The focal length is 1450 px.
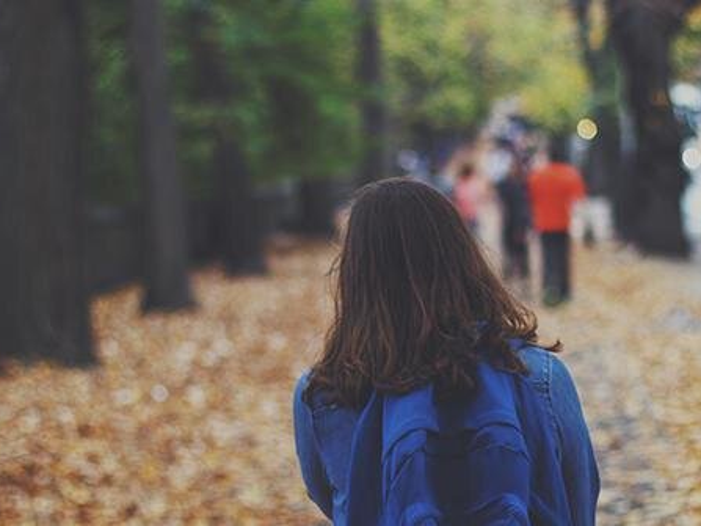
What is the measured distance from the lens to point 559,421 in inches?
111

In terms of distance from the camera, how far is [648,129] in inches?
979

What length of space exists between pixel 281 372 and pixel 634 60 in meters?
11.7

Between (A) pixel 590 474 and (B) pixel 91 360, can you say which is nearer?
(A) pixel 590 474

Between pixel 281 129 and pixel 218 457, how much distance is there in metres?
18.6

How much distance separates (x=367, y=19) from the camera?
31.9 m

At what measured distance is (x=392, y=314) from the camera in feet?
9.41

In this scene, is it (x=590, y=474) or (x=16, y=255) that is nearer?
(x=590, y=474)

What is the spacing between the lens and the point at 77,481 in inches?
352

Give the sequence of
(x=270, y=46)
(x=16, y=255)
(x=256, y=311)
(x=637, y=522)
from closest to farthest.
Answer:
(x=637, y=522) < (x=16, y=255) < (x=256, y=311) < (x=270, y=46)

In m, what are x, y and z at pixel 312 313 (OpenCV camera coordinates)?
(-0.52, 0.70, 20.32)

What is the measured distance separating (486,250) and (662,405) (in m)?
7.88

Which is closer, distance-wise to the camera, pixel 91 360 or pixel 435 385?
pixel 435 385

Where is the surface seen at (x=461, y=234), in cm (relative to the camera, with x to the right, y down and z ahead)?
(22, -6, 287)

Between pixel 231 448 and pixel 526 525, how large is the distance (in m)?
8.12

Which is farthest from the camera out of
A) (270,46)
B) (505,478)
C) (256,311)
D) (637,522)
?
(270,46)

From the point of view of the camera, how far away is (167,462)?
32.7ft

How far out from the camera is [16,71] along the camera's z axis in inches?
499

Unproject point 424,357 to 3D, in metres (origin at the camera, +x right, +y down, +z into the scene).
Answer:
(0.14, 0.18, 2.79)

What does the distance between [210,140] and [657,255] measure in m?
7.97

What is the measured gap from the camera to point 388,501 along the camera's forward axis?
2.65 m

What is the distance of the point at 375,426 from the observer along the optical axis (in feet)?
9.13

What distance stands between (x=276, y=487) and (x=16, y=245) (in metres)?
4.80
